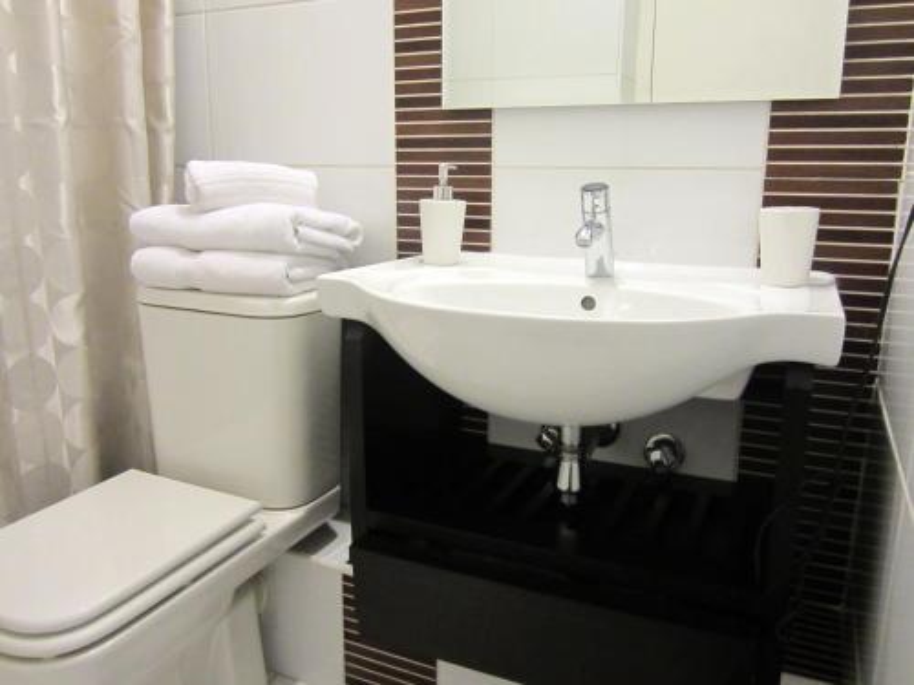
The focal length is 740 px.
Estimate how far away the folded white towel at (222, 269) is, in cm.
119.9
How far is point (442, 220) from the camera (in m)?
1.21
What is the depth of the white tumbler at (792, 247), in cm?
96.5
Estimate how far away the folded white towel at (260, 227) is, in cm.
120.0
